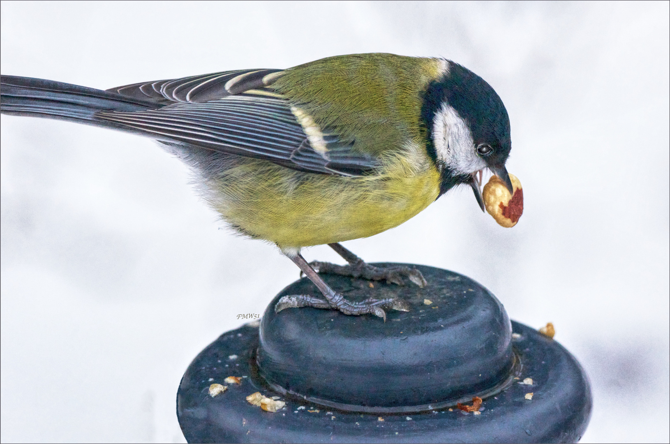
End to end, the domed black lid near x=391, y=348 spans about 0.060 meters.
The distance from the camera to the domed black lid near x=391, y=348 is 0.228 meters.
